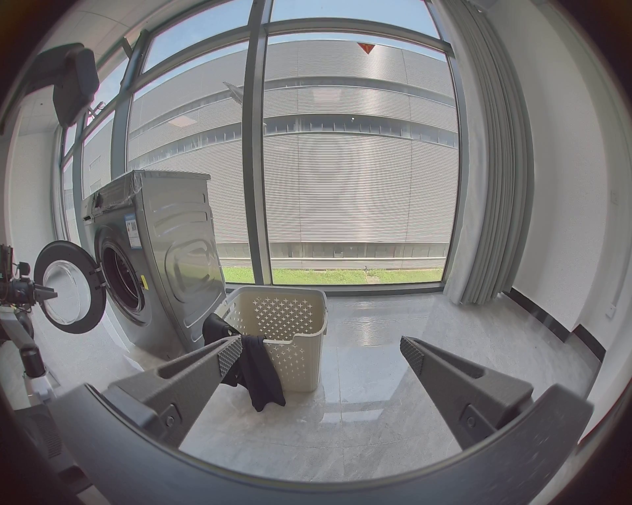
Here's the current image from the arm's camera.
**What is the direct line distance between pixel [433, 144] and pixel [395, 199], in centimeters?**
51.0 cm.

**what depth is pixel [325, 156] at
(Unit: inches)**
39.8 in.

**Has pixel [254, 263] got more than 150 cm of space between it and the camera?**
No.

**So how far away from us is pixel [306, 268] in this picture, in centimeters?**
126.4 cm.

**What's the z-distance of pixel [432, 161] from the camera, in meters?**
0.980 m.

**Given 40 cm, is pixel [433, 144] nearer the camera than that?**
No.

